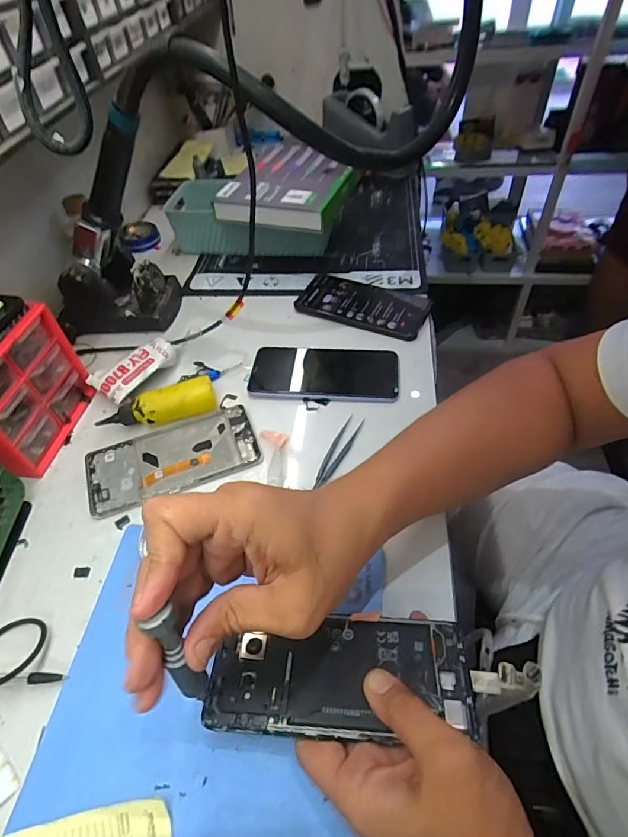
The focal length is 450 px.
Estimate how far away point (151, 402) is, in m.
0.456
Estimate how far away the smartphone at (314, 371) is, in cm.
50.5
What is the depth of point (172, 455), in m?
0.440
